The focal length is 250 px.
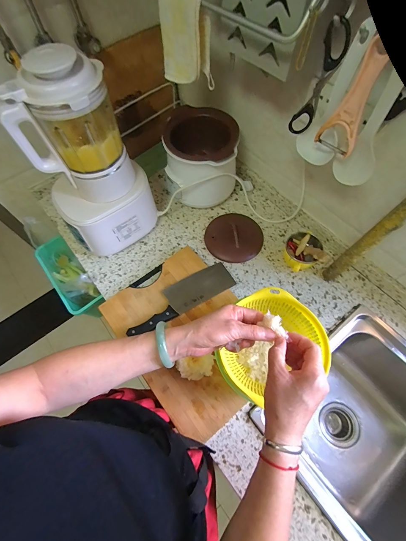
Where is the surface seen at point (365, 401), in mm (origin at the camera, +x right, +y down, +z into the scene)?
(485, 393, 737)

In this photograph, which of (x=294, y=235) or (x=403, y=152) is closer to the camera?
(x=403, y=152)

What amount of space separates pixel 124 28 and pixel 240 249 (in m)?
0.646

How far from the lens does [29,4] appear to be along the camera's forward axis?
0.526m

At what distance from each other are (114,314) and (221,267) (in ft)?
0.982

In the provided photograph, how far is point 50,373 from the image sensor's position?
0.313 m

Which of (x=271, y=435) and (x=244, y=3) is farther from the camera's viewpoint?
(x=244, y=3)

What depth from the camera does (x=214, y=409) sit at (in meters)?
0.519

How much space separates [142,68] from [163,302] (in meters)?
0.668

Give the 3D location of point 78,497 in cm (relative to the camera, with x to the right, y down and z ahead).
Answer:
(-10.2, 18.6, 19.4)

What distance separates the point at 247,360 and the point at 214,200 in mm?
484

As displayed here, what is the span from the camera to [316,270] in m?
0.686

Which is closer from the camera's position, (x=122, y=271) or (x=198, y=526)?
(x=198, y=526)

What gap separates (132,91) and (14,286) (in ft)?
6.521

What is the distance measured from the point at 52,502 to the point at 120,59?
0.906 m

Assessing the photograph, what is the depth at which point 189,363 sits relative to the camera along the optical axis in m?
0.526

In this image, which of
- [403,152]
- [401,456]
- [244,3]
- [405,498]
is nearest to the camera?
[244,3]

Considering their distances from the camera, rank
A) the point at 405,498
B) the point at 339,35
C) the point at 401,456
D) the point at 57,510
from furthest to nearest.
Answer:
the point at 401,456, the point at 405,498, the point at 339,35, the point at 57,510

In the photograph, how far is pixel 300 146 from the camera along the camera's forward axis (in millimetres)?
462

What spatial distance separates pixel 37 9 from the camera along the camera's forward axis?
52.0cm

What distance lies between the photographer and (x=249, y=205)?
31.10 inches

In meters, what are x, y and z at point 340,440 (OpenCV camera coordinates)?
(0.388, 0.481, 0.692)

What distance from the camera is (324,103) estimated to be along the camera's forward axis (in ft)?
1.310
